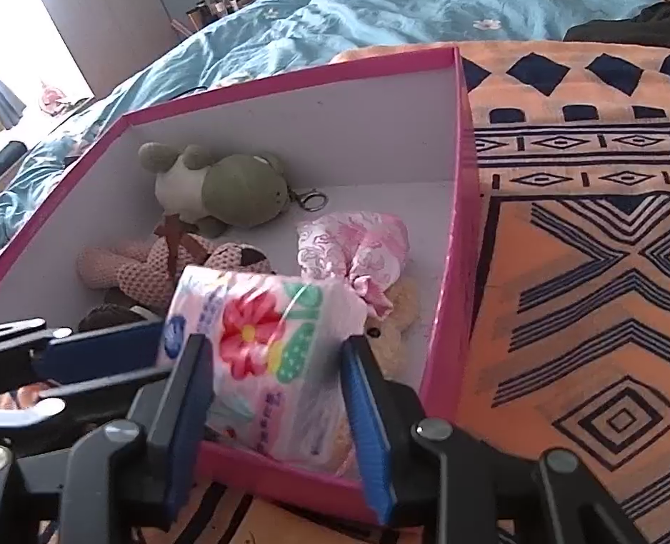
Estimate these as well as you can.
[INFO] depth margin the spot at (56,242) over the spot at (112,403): 17.8 centimeters
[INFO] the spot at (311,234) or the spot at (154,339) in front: The spot at (154,339)
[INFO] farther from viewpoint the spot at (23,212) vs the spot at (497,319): The spot at (23,212)
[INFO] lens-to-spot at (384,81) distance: 25.8 centimeters
